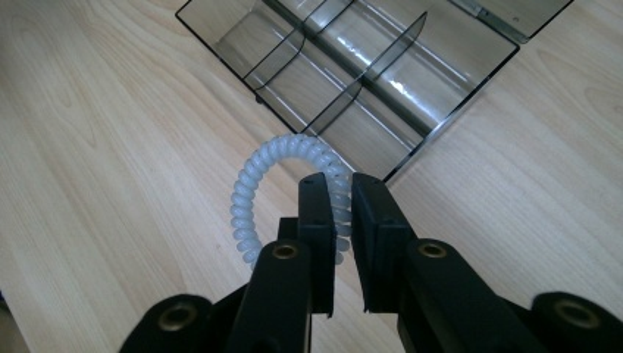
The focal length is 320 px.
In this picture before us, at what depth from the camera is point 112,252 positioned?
23.9cm

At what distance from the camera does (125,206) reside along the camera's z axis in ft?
0.805

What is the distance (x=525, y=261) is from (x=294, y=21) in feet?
0.765

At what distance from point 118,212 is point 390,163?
20.8cm

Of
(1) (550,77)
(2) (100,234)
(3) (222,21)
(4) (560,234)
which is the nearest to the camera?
(4) (560,234)

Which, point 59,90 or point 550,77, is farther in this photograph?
point 59,90

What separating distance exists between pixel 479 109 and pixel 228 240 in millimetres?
196

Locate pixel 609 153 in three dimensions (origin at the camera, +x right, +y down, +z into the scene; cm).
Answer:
(18.6, -1.4, 19.8)

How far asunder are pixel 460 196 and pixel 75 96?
32.0cm

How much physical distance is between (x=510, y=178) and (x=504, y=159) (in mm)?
13

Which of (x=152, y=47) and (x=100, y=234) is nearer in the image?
(x=100, y=234)

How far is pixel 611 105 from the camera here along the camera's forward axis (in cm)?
20.4

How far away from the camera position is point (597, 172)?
197mm

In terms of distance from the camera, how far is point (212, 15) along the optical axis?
0.269 metres

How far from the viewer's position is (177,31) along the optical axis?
0.891ft

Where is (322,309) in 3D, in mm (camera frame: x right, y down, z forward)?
(3, 31, 73)

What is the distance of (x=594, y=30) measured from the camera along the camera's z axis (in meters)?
0.215

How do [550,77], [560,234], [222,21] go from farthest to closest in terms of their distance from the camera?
1. [222,21]
2. [550,77]
3. [560,234]

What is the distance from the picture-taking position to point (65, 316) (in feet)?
0.772

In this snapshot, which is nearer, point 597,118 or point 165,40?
point 597,118

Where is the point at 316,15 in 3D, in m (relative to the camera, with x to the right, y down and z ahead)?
(0.004, -0.120, 0.237)

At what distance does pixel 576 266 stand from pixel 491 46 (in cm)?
15.2

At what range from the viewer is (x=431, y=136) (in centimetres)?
20.6
